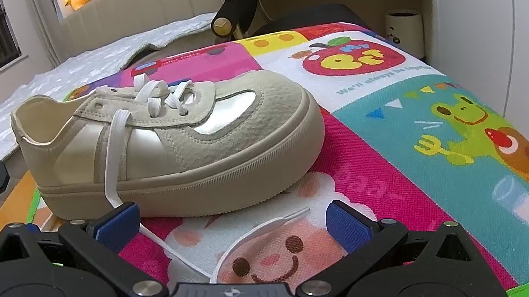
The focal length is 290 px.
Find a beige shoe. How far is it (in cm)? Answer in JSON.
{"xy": [167, 144], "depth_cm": 17.0}
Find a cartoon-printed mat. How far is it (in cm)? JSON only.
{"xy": [401, 121], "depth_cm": 20.1}
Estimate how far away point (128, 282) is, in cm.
5.9
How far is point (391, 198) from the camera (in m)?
0.152
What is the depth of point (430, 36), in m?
1.098
